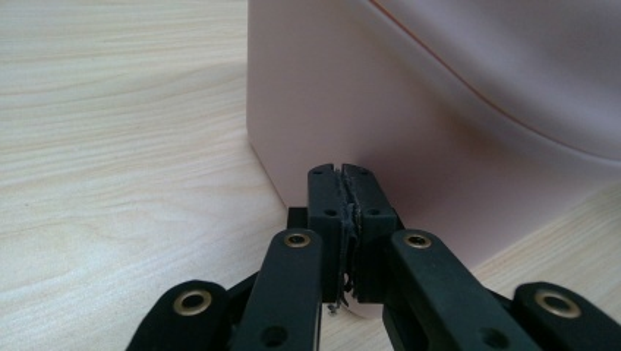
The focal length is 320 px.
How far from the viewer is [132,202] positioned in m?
0.172

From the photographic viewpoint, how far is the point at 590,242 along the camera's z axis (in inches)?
8.47

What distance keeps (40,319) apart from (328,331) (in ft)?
0.406

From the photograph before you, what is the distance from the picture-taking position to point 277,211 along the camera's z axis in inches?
7.32

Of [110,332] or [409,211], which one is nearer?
[409,211]

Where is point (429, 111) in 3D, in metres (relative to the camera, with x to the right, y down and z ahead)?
(0.027, -0.014, 0.071)

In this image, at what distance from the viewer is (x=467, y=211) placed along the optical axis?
80 millimetres

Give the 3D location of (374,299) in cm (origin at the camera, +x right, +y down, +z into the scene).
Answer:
(1.7, 3.2, 8.2)

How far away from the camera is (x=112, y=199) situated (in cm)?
17.1

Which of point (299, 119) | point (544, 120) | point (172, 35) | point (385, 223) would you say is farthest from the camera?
point (172, 35)

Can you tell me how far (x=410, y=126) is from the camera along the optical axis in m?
0.077

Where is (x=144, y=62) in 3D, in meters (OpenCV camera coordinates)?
(-0.130, -0.089, 0.247)

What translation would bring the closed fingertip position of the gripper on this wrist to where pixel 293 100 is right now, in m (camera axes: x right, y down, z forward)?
(-0.016, -0.038, 0.017)

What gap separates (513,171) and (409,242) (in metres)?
0.027

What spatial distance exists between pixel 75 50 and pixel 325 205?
261mm

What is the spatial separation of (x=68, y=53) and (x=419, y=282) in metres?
0.291

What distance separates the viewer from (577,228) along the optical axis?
0.220 metres

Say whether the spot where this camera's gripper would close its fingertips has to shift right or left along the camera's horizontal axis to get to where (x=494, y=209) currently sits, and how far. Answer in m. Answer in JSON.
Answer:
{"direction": "right", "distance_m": 0.035}

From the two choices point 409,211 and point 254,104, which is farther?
point 254,104

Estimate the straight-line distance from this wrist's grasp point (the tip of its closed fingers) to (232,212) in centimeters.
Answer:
8.6

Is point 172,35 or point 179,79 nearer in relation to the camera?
point 179,79

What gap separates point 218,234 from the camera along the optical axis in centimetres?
17.0

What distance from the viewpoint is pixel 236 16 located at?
316 mm

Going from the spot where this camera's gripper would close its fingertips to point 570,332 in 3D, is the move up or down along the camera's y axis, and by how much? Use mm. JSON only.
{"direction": "down", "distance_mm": 18}

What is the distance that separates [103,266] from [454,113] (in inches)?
6.41

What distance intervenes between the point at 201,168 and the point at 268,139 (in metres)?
0.049

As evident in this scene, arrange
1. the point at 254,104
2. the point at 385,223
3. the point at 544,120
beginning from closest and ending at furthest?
the point at 544,120 < the point at 385,223 < the point at 254,104
